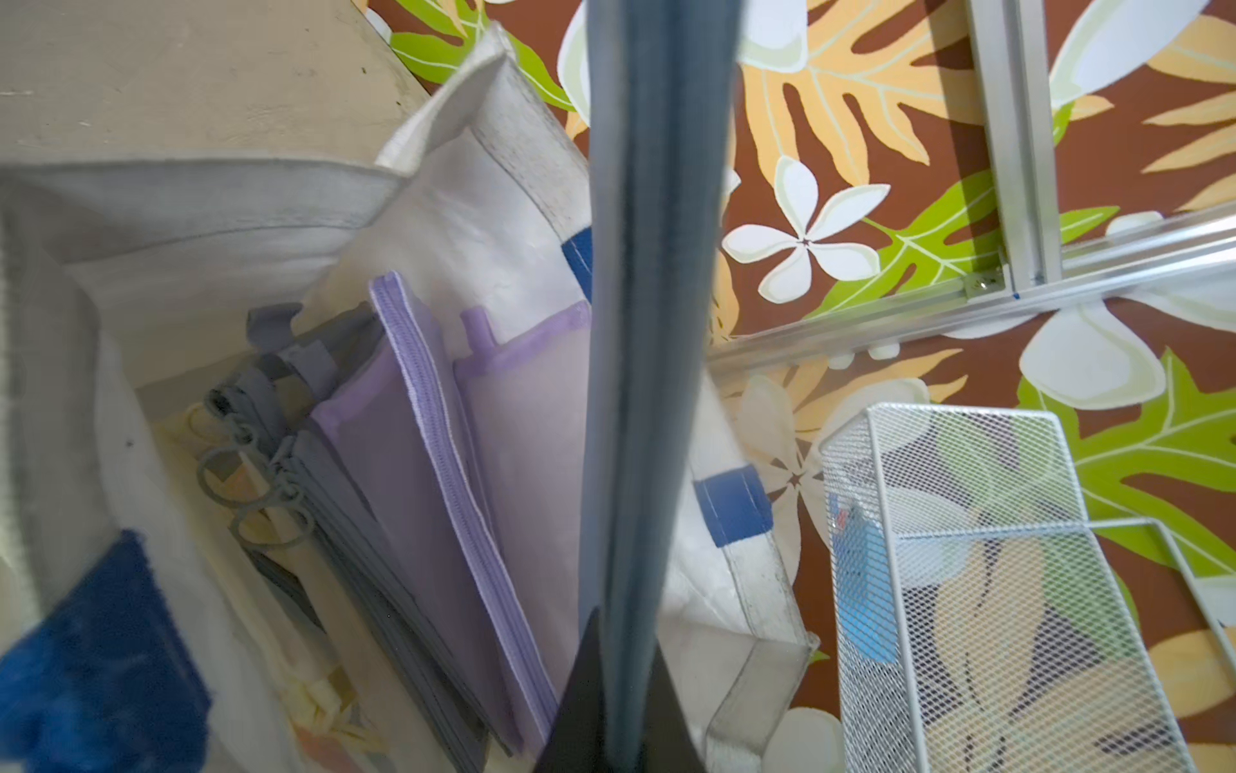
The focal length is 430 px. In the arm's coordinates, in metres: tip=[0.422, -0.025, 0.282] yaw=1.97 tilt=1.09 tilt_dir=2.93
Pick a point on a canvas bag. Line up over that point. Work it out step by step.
Canvas bag: pixel (187, 243)
Where the gripper would land: (380, 593)
Offset right in the image ~ -0.085 m
Offset up in the image ~ 0.074 m
Image right, in the arm's axes = (cos(yaw), sin(yaw)) = (cos(1.97), sin(1.97)) = (-0.389, 0.921)
Image up, in the arm's axes = (-sin(yaw), cos(yaw)) = (-0.921, -0.389)
Move = offset right * image right + offset up * image up = -0.085 * (-0.389, 0.921) + 0.074 * (-0.921, -0.389) = (-0.035, -0.107) m
New position = tip + move = (0.422, -0.025) + (-0.035, -0.107) = (0.387, -0.132) m
Distance to move = sqrt((-0.035)**2 + (-0.107)**2) = 0.113 m
Lined up before the move (within 0.02 m)? 0.113 >= 0.02, so no
